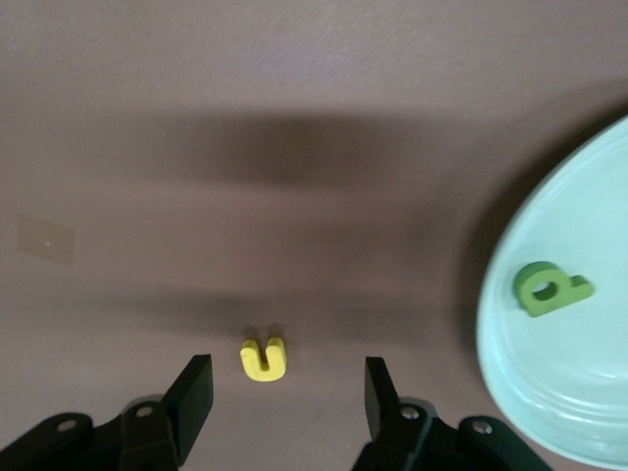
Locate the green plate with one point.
(579, 392)
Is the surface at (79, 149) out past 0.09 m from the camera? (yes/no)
yes
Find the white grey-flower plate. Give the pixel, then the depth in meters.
white grey-flower plate not visible
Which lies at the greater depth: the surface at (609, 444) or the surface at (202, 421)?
the surface at (609, 444)
